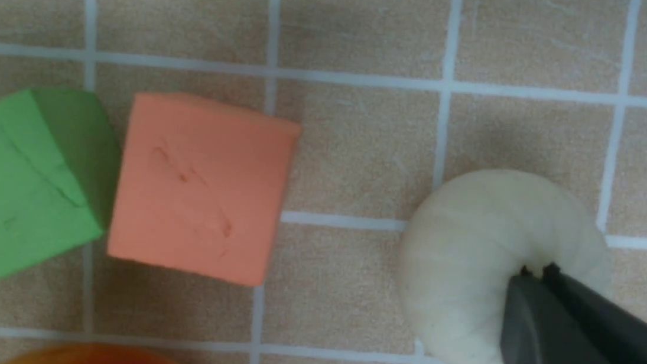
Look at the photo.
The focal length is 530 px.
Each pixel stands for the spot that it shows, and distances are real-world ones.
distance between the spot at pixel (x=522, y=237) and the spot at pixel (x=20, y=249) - 113 mm
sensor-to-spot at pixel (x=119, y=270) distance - 161 mm
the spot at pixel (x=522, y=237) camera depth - 122 mm
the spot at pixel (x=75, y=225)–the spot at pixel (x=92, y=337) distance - 60 mm
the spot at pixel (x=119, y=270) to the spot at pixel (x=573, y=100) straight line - 143 mm
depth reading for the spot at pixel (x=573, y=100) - 157 mm
